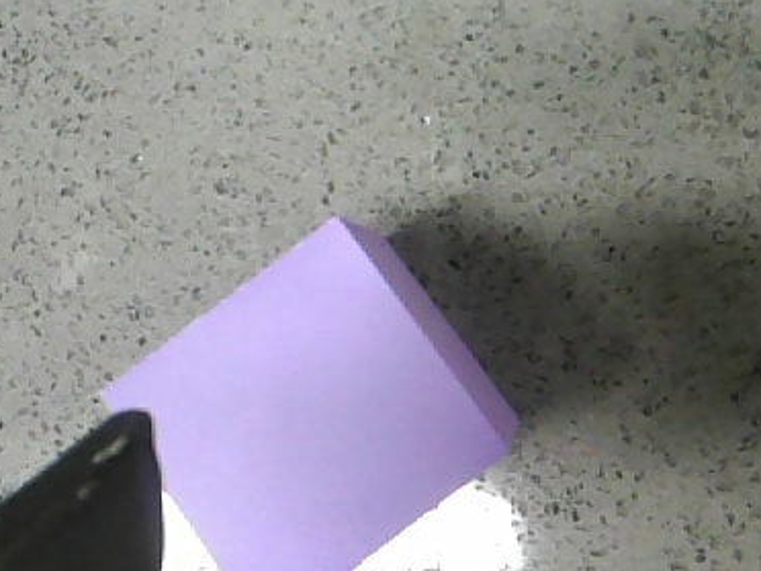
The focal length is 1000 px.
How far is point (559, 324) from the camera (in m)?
0.259
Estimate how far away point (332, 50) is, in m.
0.271
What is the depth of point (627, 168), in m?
0.262
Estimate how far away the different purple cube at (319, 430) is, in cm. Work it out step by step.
Real size ≈ 5.8 cm
Endpoints: (222, 301), (398, 535)
Size in the image = sqrt((398 - 222)^2 + (535 - 301)^2) = 293 px
Depth = focal length * real size / size in the image = 1000 * 5.8 / 293 = 19.8 cm
